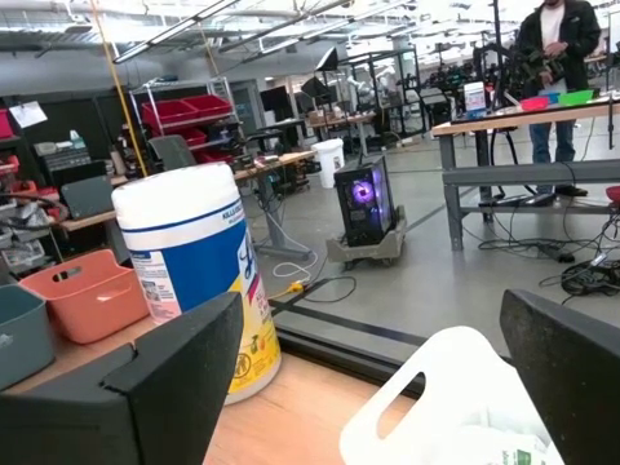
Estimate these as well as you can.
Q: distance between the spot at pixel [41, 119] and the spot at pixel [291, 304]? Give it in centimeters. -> Roughly 236.7 cm
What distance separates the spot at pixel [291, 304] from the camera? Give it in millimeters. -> Roughly 2258 mm
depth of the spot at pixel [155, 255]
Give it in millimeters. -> Roughly 335 mm
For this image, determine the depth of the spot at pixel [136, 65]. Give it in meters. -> Roughly 4.007 m
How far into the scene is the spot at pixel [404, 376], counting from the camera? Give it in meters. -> Roughly 0.281 m
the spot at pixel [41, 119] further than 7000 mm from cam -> Nope
